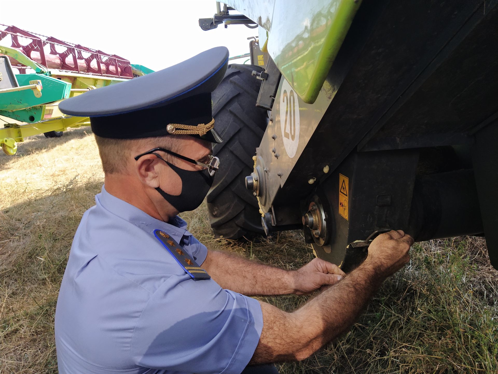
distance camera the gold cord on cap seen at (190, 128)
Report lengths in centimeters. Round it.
Approximately 77 centimeters.
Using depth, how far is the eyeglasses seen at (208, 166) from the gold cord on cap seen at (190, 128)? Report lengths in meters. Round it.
Approximately 0.08 meters.
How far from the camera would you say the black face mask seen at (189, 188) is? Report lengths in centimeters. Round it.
Approximately 80 centimeters.
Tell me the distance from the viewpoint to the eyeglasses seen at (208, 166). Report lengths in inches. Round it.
Approximately 32 inches.
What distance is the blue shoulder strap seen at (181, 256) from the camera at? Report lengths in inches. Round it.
Approximately 29 inches.
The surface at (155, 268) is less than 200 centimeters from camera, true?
Yes.
